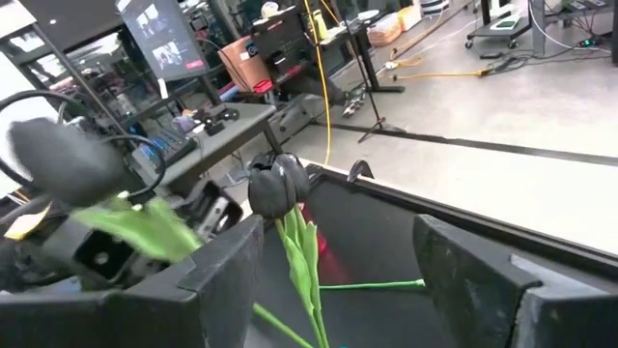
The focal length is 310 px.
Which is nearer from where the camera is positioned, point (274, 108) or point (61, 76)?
point (274, 108)

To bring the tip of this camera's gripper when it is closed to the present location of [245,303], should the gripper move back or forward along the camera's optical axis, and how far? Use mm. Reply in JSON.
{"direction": "back", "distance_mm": 25}

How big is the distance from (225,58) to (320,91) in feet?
3.107

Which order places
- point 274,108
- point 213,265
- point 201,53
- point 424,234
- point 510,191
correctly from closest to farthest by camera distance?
point 213,265 → point 424,234 → point 201,53 → point 274,108 → point 510,191

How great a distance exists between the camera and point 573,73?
2.281 meters

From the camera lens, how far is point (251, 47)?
7.438ft

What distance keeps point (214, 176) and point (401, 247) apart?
116.45 inches

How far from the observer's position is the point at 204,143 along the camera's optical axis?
1.054 m

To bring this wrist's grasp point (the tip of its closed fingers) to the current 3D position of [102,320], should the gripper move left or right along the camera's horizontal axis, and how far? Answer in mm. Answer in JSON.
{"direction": "left", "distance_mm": 34}

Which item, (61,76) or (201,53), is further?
(61,76)

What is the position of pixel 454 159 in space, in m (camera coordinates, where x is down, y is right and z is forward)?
(-0.091, 0.906, 2.032)

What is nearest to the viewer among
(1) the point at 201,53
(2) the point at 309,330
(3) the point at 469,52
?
(2) the point at 309,330

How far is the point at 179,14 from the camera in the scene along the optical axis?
880 mm

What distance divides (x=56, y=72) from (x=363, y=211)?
132.05 inches

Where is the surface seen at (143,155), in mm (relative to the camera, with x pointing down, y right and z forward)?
(-70, -632, 1147)

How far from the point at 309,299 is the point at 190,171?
78.8 centimetres

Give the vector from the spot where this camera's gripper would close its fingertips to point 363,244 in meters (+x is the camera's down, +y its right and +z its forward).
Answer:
(0.117, 0.083, 0.498)

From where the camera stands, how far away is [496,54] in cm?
302.5

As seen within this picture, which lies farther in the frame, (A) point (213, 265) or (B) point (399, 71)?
(B) point (399, 71)

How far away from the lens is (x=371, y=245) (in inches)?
23.48

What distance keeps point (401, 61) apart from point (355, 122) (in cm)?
144.6

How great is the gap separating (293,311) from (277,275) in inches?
3.99

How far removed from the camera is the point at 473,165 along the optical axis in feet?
6.297

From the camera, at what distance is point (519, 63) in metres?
2.728

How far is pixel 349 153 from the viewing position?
2646mm

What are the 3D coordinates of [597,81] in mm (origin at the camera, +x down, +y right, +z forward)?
(-623, 1906, 2097)

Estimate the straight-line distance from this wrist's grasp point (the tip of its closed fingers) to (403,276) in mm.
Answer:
449
